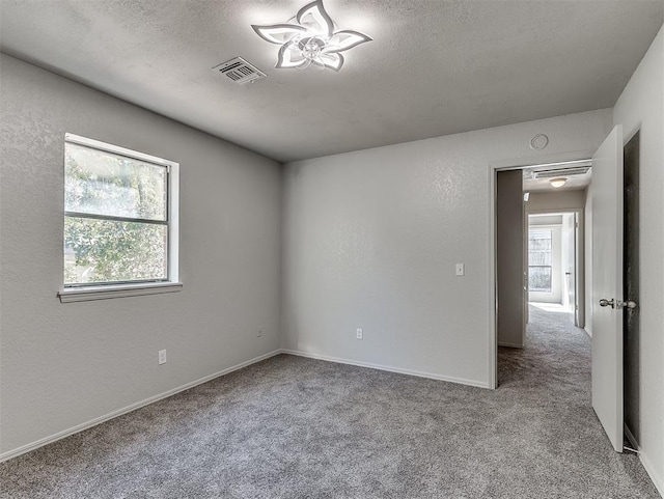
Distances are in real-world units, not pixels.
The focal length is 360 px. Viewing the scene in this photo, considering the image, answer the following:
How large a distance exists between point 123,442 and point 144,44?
2.46m

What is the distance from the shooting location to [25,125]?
7.32 ft

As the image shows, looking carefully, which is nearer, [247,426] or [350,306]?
[247,426]

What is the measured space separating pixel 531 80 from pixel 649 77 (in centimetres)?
62

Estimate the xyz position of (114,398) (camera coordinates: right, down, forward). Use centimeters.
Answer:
(-165, 113, 272)

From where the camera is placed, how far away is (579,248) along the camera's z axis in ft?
20.2

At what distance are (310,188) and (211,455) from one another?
3.02m

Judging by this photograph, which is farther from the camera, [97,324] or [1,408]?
[97,324]

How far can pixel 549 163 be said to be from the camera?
3.14 m

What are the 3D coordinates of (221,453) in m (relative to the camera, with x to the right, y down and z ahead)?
(-0.68, 1.26, 2.20)

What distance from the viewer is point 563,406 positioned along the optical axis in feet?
9.45

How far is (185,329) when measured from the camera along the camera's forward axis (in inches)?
130

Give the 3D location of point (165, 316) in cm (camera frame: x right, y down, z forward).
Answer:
(-145, 59, 311)

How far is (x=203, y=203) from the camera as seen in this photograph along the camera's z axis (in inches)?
138

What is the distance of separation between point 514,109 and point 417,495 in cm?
283

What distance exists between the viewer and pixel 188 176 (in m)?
3.34

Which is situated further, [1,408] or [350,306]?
[350,306]

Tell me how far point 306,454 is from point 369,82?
245cm

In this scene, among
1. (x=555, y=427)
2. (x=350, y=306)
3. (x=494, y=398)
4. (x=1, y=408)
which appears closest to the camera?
(x=1, y=408)

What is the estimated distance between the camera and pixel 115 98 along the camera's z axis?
2707mm

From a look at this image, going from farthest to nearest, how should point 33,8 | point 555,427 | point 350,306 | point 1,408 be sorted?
point 350,306, point 555,427, point 1,408, point 33,8

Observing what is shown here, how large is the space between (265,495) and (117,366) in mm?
1623

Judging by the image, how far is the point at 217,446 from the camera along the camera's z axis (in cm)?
229
